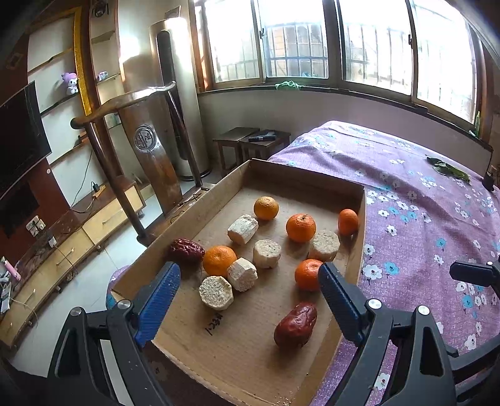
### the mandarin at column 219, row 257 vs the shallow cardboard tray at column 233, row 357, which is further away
mandarin

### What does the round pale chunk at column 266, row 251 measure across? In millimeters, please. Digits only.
28

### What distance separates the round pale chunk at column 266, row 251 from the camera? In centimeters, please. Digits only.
19.4

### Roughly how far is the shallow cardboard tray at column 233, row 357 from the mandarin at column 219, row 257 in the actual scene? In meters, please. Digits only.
0.099

